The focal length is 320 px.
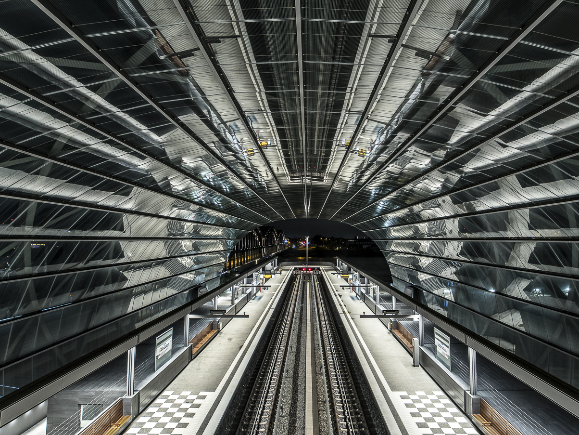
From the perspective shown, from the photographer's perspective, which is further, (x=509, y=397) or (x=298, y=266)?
(x=298, y=266)

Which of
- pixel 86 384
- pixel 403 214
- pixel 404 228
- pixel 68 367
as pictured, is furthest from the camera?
pixel 404 228

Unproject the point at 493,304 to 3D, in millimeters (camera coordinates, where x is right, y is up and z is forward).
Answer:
(15573, -6644, 23946)

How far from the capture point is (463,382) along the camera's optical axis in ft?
45.5

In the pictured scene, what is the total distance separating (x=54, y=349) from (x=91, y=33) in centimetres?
1701

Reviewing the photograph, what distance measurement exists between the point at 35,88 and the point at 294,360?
1795 centimetres

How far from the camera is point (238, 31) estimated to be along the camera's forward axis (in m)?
8.79

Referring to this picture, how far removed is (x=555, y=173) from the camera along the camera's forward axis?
1345cm

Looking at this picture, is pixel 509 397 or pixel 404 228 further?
pixel 404 228

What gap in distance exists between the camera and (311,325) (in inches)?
1055

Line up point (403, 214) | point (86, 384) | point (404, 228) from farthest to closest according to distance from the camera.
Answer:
point (404, 228) > point (403, 214) > point (86, 384)

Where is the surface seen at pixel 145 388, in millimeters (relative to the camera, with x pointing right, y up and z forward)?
(-5889, -7004, 13204)

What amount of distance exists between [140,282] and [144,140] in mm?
19065

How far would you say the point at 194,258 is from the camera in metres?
42.4

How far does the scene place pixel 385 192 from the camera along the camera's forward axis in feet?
97.2

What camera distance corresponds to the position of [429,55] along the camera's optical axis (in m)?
9.20

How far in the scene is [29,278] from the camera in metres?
17.7

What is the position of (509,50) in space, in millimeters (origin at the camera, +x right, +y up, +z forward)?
(5490, 4167, 7824)

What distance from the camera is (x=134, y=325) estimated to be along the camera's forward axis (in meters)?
23.2

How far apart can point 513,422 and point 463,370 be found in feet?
13.3

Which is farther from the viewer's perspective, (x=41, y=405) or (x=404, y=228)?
(x=404, y=228)

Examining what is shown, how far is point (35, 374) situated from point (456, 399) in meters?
19.4

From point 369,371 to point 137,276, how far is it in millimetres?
21807
